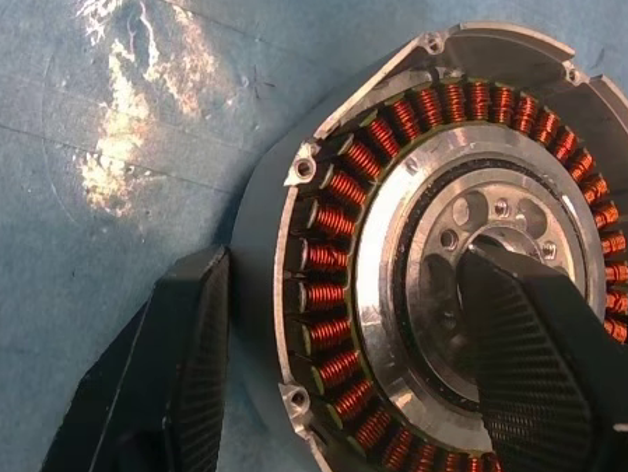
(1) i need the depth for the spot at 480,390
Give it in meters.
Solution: 0.099 m
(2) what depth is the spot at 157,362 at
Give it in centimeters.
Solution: 6.8 cm
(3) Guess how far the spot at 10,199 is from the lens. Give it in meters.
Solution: 0.094 m
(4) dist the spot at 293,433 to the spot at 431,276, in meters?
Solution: 0.038 m
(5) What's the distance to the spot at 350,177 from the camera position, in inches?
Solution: 4.0 in
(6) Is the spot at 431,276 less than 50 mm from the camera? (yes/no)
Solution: no
